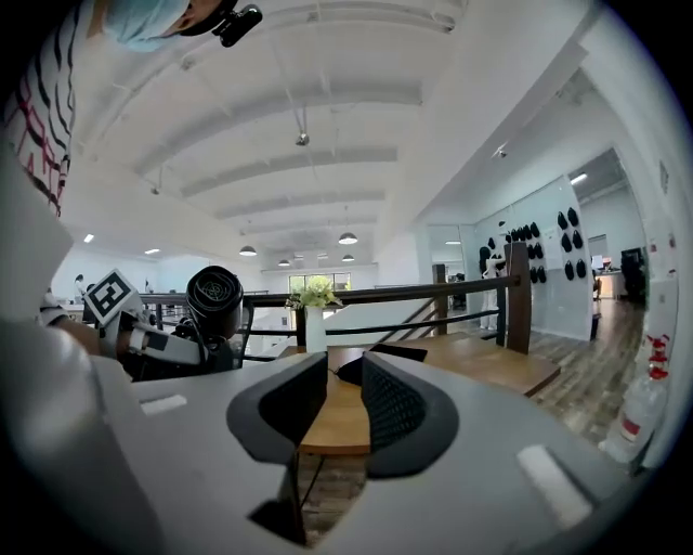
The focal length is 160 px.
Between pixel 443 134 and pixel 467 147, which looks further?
pixel 443 134

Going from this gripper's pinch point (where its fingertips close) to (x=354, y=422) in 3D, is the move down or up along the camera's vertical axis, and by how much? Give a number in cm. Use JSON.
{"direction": "down", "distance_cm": 29.4}

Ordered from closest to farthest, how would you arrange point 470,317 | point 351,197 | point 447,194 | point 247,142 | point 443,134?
point 470,317, point 443,134, point 447,194, point 247,142, point 351,197

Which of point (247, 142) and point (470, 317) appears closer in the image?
point (470, 317)

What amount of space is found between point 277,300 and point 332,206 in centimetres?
432.9

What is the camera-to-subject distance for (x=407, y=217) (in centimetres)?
325.7

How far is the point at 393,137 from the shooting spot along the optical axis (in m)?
2.59

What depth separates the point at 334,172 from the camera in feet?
11.41

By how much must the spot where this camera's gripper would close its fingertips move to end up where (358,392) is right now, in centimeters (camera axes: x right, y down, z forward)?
(5.1, 30.7, 32.4)

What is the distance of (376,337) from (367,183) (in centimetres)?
361.0

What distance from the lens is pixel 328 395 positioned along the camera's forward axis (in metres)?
0.42

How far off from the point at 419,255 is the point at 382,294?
3.03m

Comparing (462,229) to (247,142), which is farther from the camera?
(462,229)

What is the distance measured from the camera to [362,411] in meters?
0.34

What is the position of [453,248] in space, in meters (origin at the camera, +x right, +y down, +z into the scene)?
(2.763, -0.637, 3.694)

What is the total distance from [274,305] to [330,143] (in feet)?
10.89

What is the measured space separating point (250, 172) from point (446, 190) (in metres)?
3.99

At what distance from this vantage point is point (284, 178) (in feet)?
11.38

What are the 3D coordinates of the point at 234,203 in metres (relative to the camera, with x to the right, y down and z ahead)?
(-3.132, -2.014, 3.954)

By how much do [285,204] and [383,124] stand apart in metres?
3.25

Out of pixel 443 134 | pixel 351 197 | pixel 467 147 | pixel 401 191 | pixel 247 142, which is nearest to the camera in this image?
pixel 467 147

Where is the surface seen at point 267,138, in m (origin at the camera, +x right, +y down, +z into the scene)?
(-1.440, -2.562, 2.405)

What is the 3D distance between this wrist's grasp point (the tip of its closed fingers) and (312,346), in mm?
686

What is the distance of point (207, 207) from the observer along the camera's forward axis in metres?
3.81

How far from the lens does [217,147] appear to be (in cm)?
227.9

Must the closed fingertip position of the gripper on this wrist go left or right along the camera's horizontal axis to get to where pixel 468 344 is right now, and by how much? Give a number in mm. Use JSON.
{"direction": "right", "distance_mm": 606}

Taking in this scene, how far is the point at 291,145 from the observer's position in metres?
2.69
